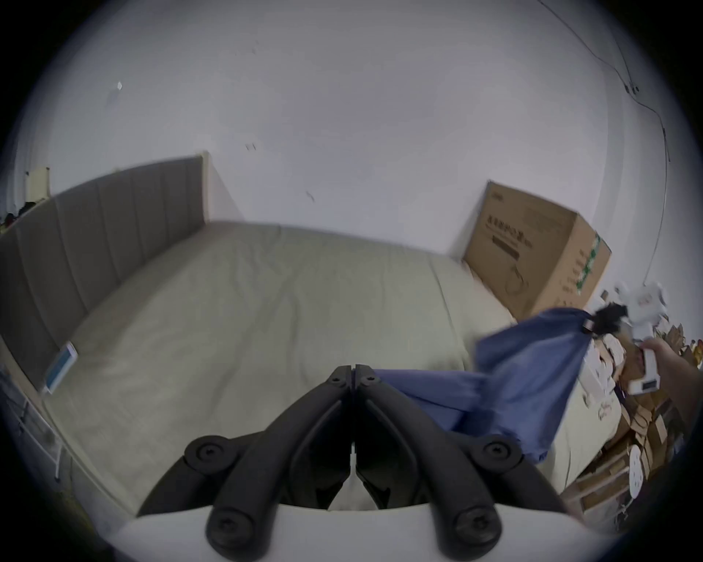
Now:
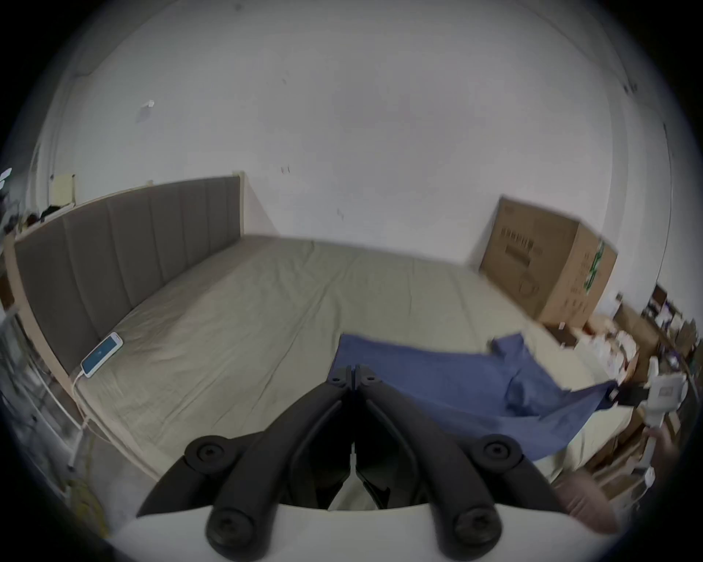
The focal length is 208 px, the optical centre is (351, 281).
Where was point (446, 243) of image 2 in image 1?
[427, 230]
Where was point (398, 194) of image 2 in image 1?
[375, 176]
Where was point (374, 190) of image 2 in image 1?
[348, 170]
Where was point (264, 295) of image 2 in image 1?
[216, 294]
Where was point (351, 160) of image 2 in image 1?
[323, 137]
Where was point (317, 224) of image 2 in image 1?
[286, 208]
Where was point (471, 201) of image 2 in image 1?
[456, 186]
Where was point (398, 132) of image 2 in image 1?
[377, 108]
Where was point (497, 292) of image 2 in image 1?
[481, 285]
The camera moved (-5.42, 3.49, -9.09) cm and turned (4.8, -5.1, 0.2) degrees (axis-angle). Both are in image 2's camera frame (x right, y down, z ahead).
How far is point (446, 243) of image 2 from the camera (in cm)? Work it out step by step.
In image 1: (427, 230)
Lens distortion: too large to triangulate
Estimated depth ≈ 114.0 cm
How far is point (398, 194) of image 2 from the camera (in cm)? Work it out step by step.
In image 1: (375, 176)
Lens distortion: too large to triangulate
Estimated depth ≈ 103.2 cm
